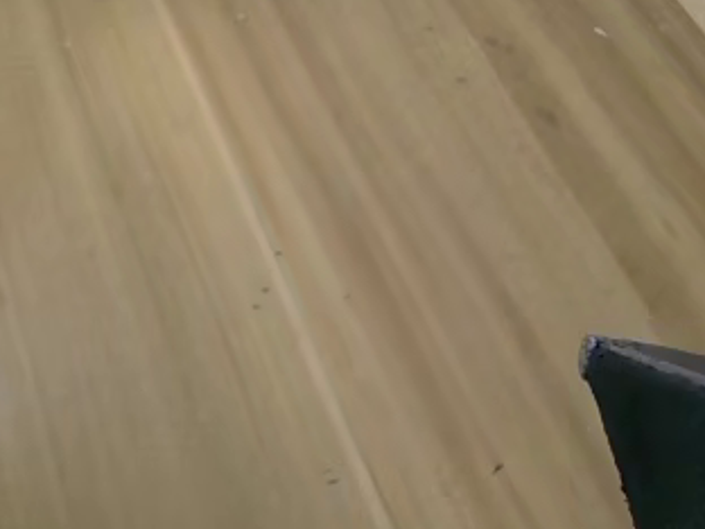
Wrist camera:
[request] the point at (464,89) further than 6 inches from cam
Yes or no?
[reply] yes
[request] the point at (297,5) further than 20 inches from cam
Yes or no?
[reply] no
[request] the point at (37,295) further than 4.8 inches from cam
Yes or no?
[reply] yes
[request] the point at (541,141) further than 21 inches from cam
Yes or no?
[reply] no
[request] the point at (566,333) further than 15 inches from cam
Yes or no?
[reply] no
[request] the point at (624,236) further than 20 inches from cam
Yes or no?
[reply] no
